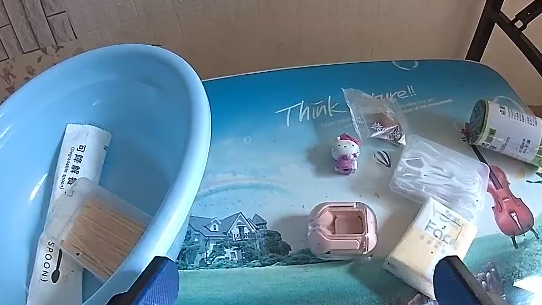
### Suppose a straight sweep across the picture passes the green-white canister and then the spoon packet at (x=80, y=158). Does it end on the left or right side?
left

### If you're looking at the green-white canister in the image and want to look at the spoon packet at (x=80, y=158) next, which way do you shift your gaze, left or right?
left

